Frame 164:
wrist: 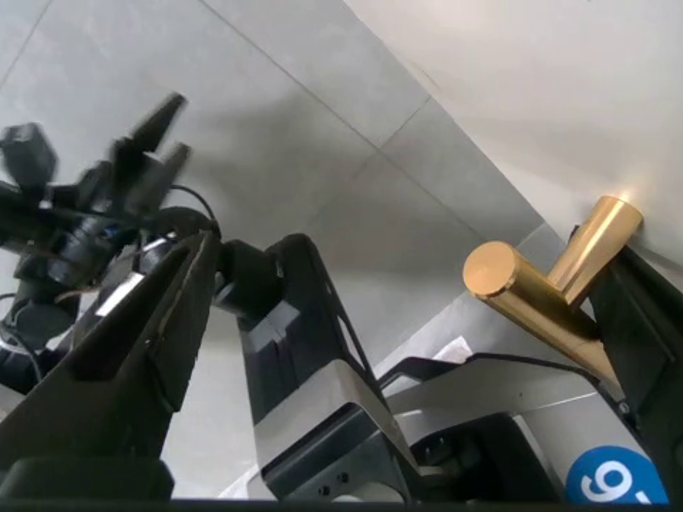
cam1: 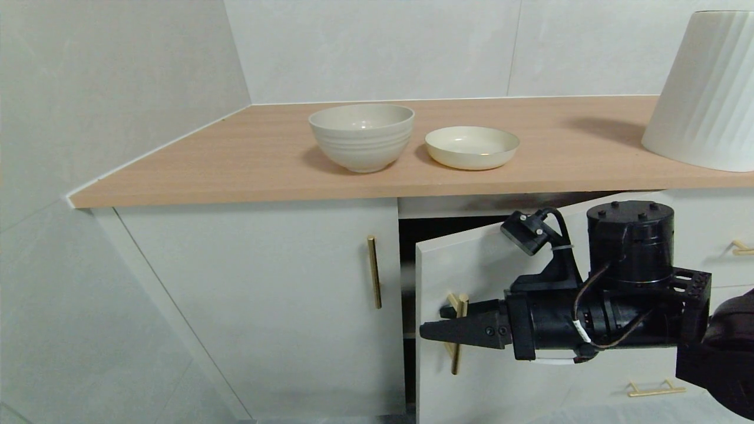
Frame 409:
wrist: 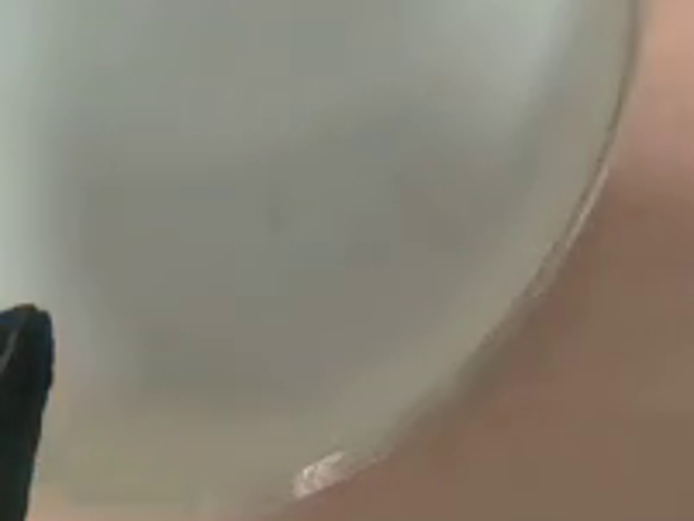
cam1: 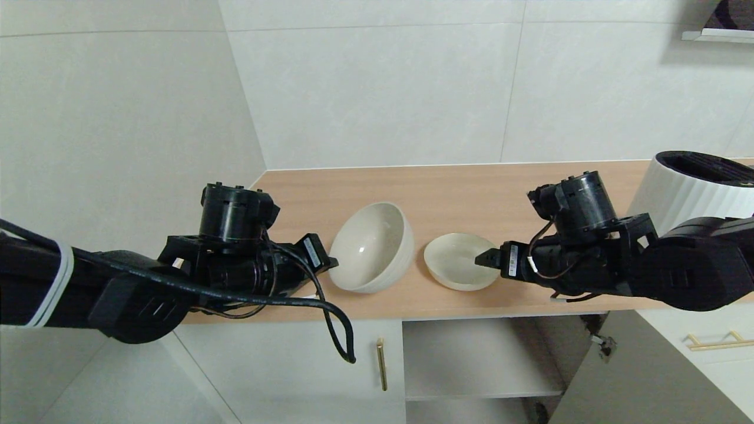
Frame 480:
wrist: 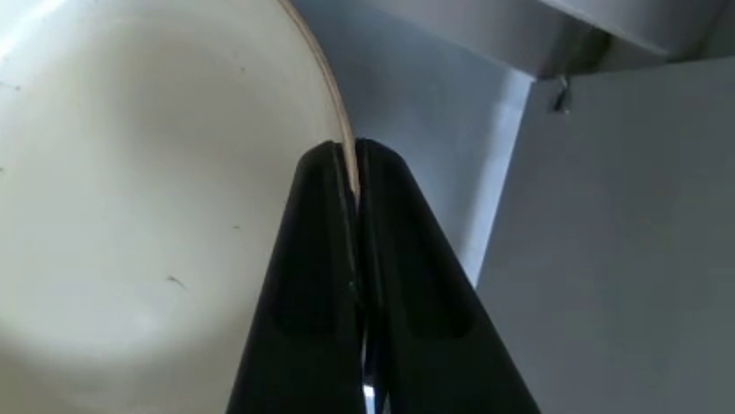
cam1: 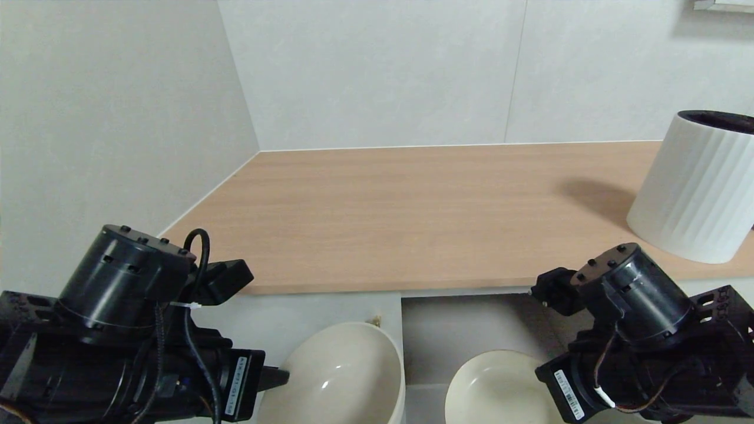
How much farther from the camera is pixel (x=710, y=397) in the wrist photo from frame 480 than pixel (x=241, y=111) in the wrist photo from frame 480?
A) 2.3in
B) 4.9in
B)

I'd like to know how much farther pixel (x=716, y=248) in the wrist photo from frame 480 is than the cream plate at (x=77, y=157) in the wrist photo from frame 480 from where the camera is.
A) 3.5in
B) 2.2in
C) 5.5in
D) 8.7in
C)

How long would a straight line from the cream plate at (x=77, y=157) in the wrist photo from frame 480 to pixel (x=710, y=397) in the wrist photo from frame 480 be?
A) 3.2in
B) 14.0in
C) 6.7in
B)

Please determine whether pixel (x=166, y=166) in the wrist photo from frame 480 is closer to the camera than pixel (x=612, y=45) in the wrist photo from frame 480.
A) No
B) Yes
B)

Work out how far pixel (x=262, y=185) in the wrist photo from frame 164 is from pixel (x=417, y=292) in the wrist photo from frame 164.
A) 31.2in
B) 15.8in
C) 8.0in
B)

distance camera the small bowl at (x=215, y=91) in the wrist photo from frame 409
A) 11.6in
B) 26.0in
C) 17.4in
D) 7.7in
D)

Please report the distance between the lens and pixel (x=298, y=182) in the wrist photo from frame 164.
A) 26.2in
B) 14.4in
A)

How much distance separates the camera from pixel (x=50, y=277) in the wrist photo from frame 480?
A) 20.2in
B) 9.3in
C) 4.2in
B)

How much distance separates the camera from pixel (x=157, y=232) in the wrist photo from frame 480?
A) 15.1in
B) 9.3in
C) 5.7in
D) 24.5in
B)

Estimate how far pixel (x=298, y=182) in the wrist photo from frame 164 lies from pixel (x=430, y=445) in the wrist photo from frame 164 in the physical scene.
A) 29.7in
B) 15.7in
B)

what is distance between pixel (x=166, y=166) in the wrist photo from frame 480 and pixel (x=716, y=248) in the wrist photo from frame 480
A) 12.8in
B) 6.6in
A)

